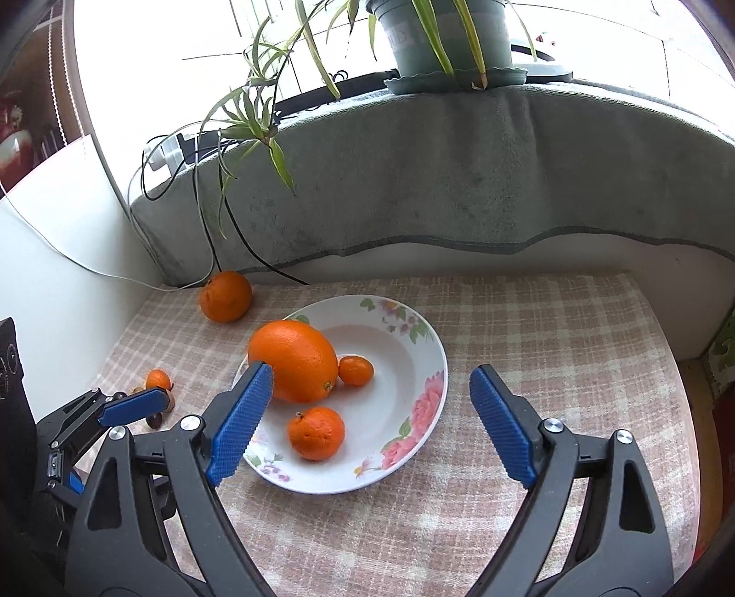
The surface at [464, 377]: more than 100 mm from the lens or not? Write 1 for yes and 0 for no. -> 1
Please estimate how far the surface at [185, 114] lies from the surface at [392, 331]. In mm, please. No need to be exact. -> 745
Depth estimate for the surface at [519, 306], please. In mm, please. No need to be exact. -> 248
How far away does the surface at [599, 405] sit from the point where this was shot in mm? No need to be exact. -> 150
How much distance separates the camera from the surface at [491, 64] in mm? No need to be exact. -> 166
Which is at a greater distance from the camera, the surface at [403, 372] or the surface at [185, 114]? -> surface at [185, 114]
I'd like the distance from the camera to the surface at [392, 331]. In mm, please. No need to be exact. -> 240
Using depth, how far is the surface at [464, 377] from the surface at [491, 64] in mm? No need to be exact. -> 268
